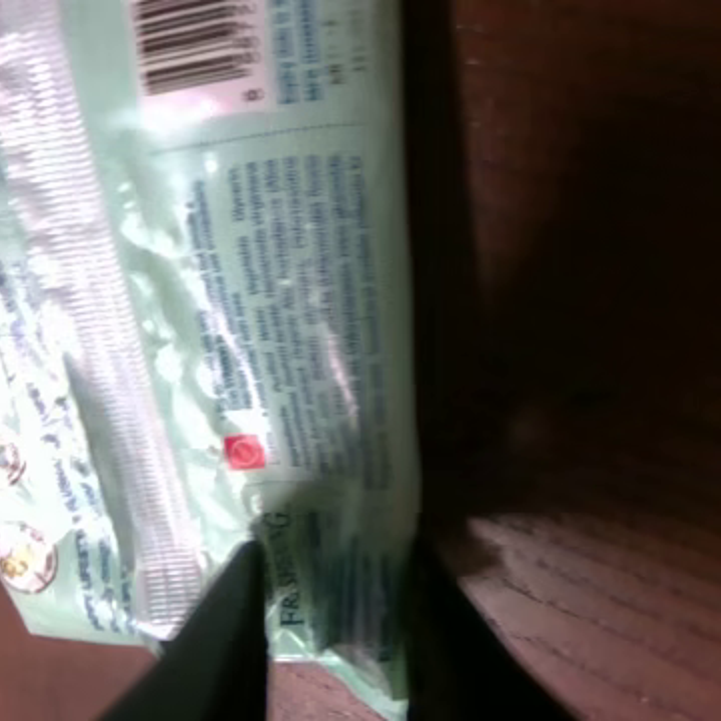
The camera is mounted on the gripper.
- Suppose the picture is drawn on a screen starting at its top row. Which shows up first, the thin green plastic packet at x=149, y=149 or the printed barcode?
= the printed barcode
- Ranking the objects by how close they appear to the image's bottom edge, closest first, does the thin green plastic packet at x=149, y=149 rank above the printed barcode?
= yes
